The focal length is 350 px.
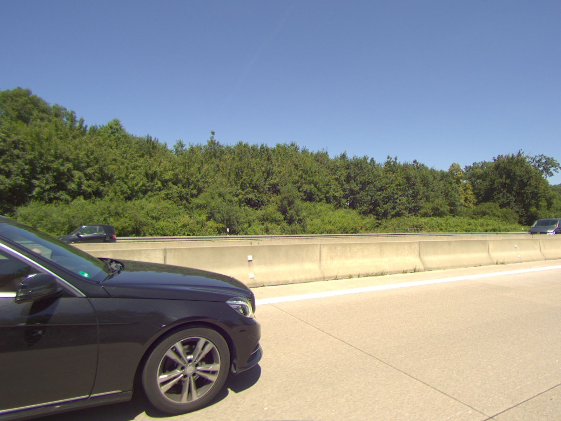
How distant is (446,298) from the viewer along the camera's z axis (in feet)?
20.7

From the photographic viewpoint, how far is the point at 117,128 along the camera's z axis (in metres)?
46.1

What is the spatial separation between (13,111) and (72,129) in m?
4.82

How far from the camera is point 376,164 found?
72776 mm

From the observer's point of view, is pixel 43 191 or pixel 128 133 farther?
pixel 128 133

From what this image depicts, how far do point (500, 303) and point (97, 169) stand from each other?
3266 centimetres

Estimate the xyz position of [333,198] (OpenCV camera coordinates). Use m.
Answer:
(7.01, -1.53, 45.25)

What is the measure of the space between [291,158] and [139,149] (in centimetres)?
2155

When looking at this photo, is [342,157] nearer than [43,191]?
No

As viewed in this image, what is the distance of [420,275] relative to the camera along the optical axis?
8491mm

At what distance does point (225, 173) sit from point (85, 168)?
13637 mm

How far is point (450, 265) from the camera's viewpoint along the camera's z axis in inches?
403

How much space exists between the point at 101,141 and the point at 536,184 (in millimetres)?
78780

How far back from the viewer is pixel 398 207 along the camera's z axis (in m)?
68.2

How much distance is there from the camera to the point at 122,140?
43814 mm

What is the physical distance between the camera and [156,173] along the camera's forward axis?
34.4 m

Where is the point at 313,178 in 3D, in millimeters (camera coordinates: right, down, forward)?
(4246, -3914, 43855)

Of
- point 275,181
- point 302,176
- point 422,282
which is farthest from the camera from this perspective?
point 302,176

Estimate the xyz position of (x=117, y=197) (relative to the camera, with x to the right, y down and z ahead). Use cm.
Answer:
(-1286, -101, 2782)

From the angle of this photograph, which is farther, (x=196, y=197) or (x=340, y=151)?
(x=340, y=151)

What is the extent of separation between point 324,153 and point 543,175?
51.2 m

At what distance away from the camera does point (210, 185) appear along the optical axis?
122ft

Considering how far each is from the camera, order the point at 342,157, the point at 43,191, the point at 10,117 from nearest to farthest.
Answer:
the point at 43,191, the point at 10,117, the point at 342,157
